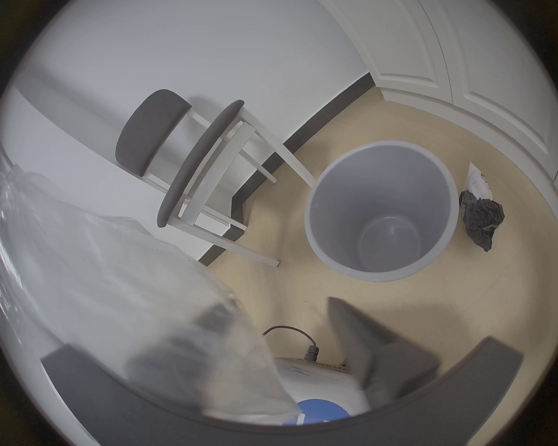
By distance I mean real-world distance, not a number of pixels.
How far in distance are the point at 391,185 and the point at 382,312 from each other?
29.3cm

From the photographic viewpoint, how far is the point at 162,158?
0.691 meters

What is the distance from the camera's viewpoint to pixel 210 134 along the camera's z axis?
11.76 inches

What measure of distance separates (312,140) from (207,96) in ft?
2.025

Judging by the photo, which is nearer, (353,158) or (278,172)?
(353,158)

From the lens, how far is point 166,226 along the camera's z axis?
73.2 cm

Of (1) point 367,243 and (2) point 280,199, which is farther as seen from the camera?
(2) point 280,199

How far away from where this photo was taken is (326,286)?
413 mm

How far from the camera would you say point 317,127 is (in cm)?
78.5

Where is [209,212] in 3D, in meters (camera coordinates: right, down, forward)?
(-0.351, -0.054, 0.718)

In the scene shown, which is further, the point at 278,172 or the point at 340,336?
the point at 278,172

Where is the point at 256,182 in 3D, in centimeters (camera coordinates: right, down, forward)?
(-14.8, -27.0, 97.3)

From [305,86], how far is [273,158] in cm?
45.6

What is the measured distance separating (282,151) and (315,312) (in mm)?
492

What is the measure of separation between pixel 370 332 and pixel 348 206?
1.023 ft

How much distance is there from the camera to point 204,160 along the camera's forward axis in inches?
13.08

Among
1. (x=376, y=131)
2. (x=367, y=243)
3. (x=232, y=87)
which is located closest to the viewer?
(x=367, y=243)

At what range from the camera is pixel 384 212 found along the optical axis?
345 millimetres

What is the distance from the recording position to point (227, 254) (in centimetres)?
91.0

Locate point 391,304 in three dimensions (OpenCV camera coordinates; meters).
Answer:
(0.268, 0.192, 0.274)

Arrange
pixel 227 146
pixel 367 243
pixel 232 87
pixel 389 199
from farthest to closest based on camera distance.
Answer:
pixel 232 87 → pixel 367 243 → pixel 227 146 → pixel 389 199

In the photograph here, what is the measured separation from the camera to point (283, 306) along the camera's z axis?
483mm

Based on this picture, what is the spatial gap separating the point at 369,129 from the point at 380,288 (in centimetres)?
62.9
